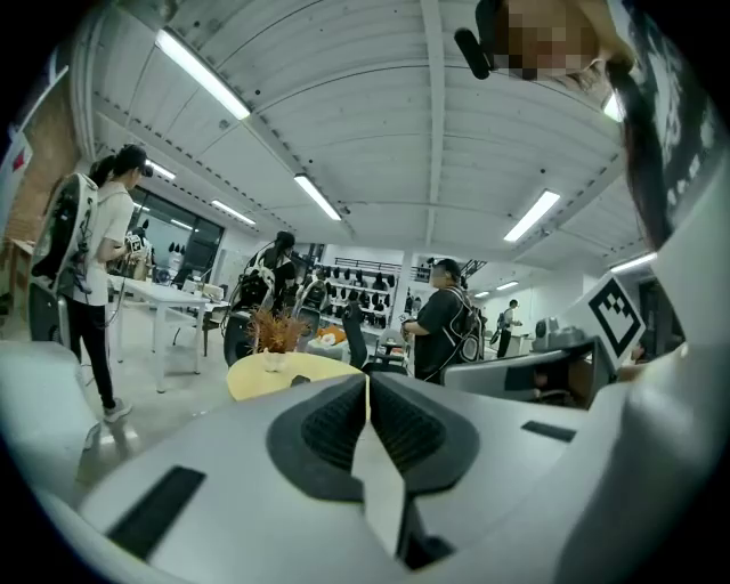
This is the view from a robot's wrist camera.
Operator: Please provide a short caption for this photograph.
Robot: Several people wearing backpack-like equipment stand in a bright workshop, seen through a fisheye lens above a gripper.
Operator: how far between pixel (448, 241) and pixel (309, 142)
Measure in centimeters. Tell me briefly.
Robot: About 338 cm.
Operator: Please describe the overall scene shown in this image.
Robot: The image presents a wide, fisheye view of an indoor workspace with a pale ceiling and long strip lights. Several people stand around the room, some of them carrying equipment on their backs, with tables and stocked shelves nearby. A gripper with dark jaws occupies the foreground, and a black-and-white square marker is visible on the right.
Operator: camera to the table near (278, 378) distance pls
Measure in centimeters. Tell me briefly.
Robot: 56 cm or so.
Operator: Need the farther of pixel (277, 277) and pixel (448, 241) from the camera. Answer in a sentence.
Robot: That's pixel (448, 241).
Operator: Based on this photo, what's the distance between the table near (278, 378) and pixel (259, 181)? Measure in centimeters. Answer in a sentence.
Robot: My estimate is 363 cm.
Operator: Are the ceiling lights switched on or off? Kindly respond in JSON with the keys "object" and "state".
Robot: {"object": "ceiling lights", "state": "on"}
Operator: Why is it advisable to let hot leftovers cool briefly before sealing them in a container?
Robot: Allowing the steam to escape first reduces the condensation that would otherwise make the food soggy.
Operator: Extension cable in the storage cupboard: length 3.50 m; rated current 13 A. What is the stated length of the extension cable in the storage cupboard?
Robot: The stated length of the extension cable is 3.50 m.
